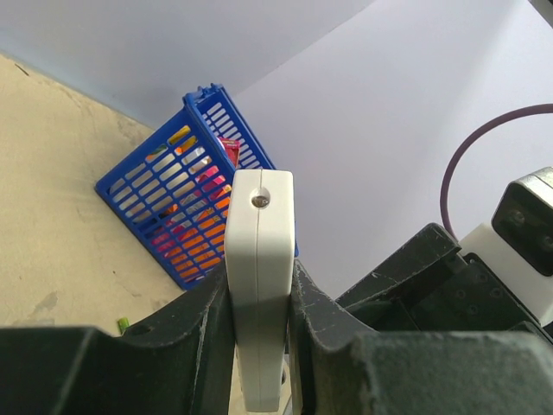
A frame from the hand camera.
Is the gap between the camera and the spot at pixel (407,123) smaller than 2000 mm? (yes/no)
yes
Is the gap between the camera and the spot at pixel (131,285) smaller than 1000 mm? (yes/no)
yes
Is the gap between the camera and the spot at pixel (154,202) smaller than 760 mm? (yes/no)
yes
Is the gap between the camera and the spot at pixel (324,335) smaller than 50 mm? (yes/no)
no
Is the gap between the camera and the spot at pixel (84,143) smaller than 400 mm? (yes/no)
no
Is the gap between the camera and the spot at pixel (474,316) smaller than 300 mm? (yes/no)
yes
